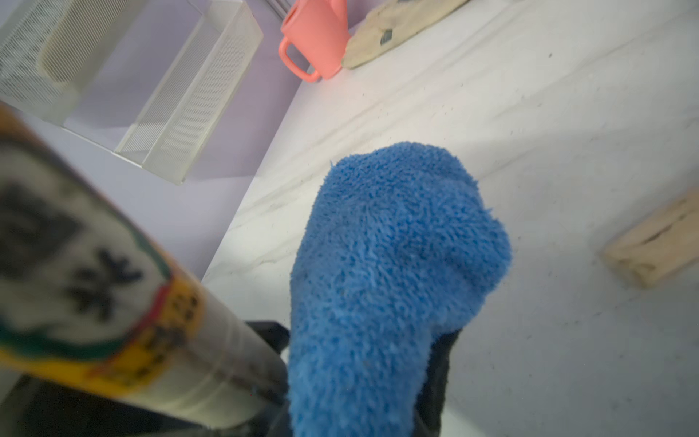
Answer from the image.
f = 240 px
How far off is the blue fluffy rag near 389,264 from whoever took this picture? [m] Tell me briefly.
=> Somewhere near 0.058 m.
Find the distance between the spot at 498,147 and the camera. [m] Tell me briefly.
=> It's about 0.206 m away.
Between the spot at 209,216 and the blue fluffy rag near 389,264, what's the distance? [m] Tell me briefly.
=> Straight line: 0.619 m.
Given the spot at 336,59 and the spot at 335,152, return the one farther from the camera. Tell me briefly.
=> My answer is the spot at 336,59.
Judging by depth only, is the spot at 403,170 nearer to the viewer than the spot at 517,386? True or false?
=> true
how far away is the spot at 336,59 from the spot at 212,235
[m] Tell me briefly.
=> I'd say 0.462 m.
What's the distance between the spot at 517,386 and the spot at 335,152? [m] Tell me briefly.
=> Close to 0.325 m.
More than 0.4 m between the camera and the spot at 212,235? True or false?
=> true
